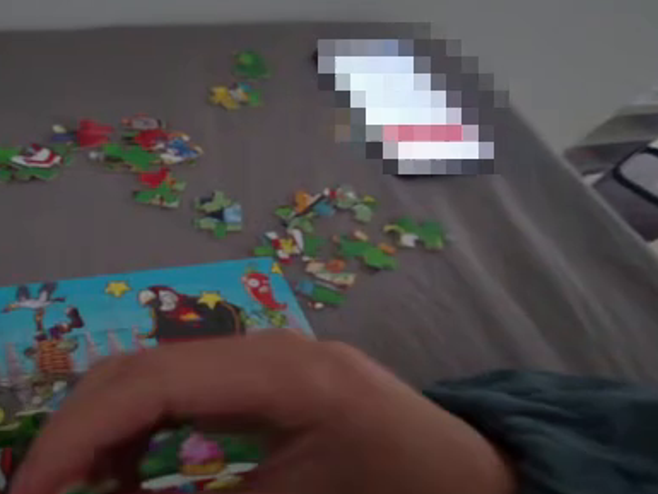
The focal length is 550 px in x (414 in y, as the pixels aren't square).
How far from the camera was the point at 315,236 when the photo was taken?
33.0 cm

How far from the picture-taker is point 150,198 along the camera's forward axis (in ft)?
0.989

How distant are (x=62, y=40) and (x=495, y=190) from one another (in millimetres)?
331

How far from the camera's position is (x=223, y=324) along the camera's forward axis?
26.8cm

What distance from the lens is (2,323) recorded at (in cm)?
22.3

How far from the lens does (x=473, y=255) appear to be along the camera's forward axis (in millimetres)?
367

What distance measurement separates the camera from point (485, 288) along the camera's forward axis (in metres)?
0.354

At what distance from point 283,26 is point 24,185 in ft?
0.945

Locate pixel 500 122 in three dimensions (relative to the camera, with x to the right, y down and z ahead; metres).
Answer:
(0.118, -0.122, 0.465)

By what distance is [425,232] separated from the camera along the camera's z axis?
1.200ft

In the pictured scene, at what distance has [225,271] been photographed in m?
0.290

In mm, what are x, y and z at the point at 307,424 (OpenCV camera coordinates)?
(-5, 48, 114)

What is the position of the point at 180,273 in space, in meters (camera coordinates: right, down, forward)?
(-0.077, 0.018, 0.279)

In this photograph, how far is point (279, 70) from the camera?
416 millimetres
